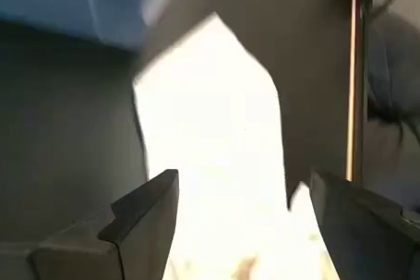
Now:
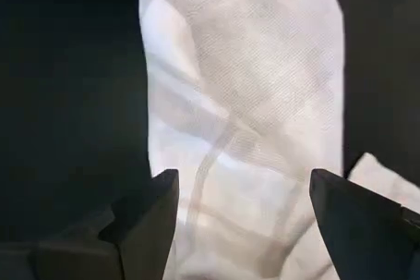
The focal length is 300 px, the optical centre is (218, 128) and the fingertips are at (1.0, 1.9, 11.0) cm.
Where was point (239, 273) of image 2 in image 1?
[219, 279]
